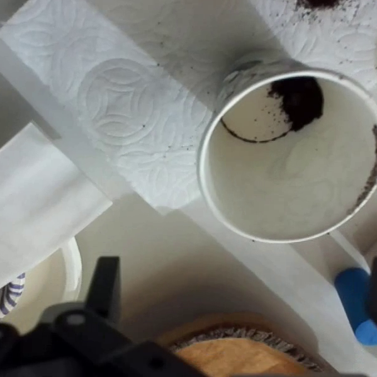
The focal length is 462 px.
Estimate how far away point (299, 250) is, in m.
0.380
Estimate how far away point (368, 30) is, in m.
0.286
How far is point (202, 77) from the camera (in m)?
0.308
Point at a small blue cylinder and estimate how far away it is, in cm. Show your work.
Location: (355, 301)
Endpoints: (347, 268), (370, 346)
Size in pixels = sqrt((370 - 347)^2 + (346 - 268)^2) = 81 px
Real size: about 6.5 cm
Depth = focal length * real size / size in pixels = 462 * 6.5 / 81 = 37.1 cm
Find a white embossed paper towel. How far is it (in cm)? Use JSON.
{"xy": [121, 106], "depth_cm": 31.9}
